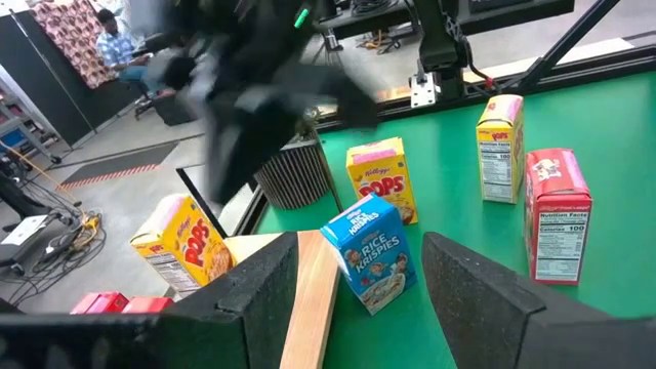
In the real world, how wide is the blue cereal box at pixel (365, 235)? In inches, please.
Roughly 3.0 inches.
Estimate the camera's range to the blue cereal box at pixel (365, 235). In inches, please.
Roughly 12.7 inches.
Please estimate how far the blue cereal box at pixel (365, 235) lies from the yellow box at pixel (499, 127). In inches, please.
Roughly 8.2 inches.
